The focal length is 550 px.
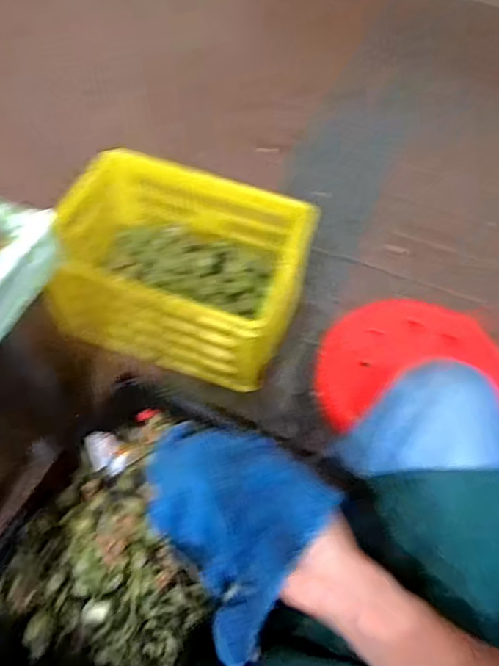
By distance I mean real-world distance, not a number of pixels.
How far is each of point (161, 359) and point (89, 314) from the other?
7.71 inches

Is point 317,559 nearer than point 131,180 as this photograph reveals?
Yes

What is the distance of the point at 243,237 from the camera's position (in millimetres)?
1298

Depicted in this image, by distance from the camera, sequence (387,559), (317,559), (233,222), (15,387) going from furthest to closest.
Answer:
1. (233,222)
2. (15,387)
3. (387,559)
4. (317,559)

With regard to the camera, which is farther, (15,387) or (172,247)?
(172,247)

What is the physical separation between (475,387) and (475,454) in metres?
0.069

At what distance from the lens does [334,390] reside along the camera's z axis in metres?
0.808

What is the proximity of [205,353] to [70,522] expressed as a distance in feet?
1.555

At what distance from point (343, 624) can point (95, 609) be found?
50.9 centimetres

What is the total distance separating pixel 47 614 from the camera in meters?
0.769

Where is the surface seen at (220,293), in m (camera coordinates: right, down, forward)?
(-0.068, -0.093, 1.276)

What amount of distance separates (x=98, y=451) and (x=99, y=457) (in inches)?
0.43

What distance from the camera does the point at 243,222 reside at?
128.4 centimetres

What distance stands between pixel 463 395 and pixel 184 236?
94.4 centimetres

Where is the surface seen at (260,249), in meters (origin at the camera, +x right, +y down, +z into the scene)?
(0.025, -0.196, 1.283)

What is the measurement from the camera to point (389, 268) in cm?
186.5

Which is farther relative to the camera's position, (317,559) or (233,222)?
(233,222)

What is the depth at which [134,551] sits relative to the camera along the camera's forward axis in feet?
2.583

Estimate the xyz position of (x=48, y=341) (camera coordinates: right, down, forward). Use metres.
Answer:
(-0.443, 0.019, 1.208)

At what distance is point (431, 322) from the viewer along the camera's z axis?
858 millimetres

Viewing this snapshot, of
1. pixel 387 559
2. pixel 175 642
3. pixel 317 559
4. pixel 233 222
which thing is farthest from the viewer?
pixel 233 222

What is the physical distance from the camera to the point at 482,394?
54.8cm

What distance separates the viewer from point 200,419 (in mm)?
946
